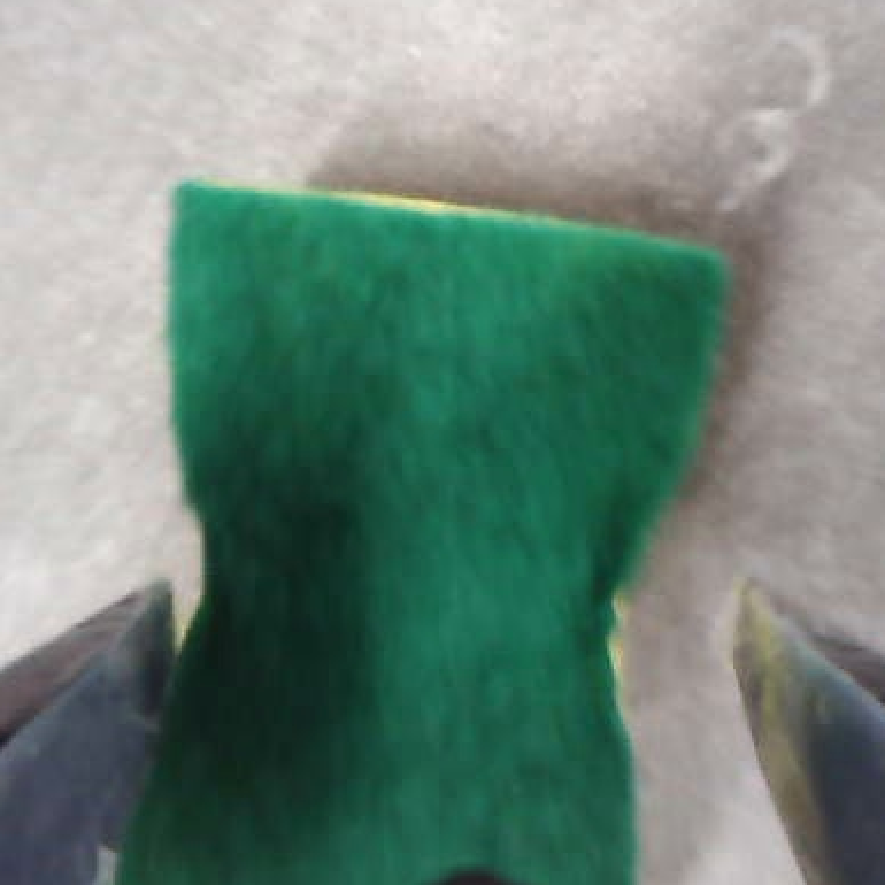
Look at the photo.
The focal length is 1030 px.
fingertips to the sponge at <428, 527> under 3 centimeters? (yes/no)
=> yes
